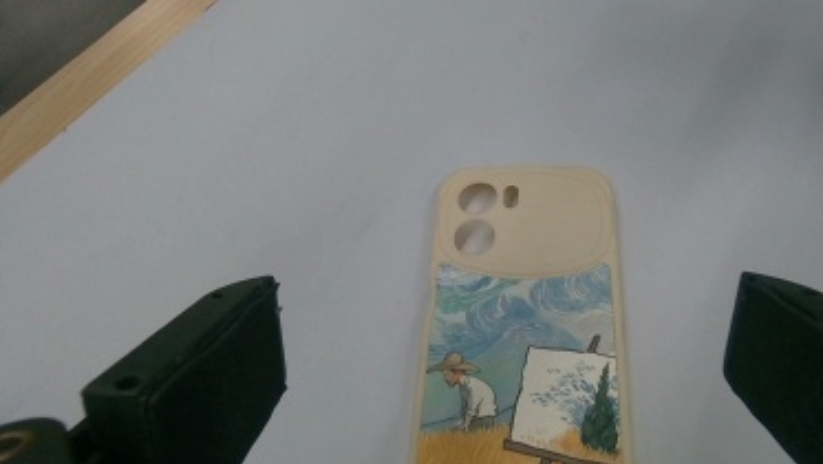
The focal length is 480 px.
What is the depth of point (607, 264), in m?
0.205
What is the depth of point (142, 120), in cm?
29.4
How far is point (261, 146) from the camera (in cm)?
27.1
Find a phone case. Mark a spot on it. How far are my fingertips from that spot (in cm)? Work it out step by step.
Where the fingertips would meet: at (494, 296), depth ≈ 11.4 cm
Phone case: at (521, 389), depth ≈ 18.3 cm
Forward = object depth - fingertip depth = 18.3 - 11.4 = 6.9 cm
Right of the fingertips ≈ 1.7 cm
Down from the fingertips ≈ 4.0 cm
Total distance = √(forward² + right² + down²) = √(6.9² + 1.7² + 4.0²) = 8.2 cm
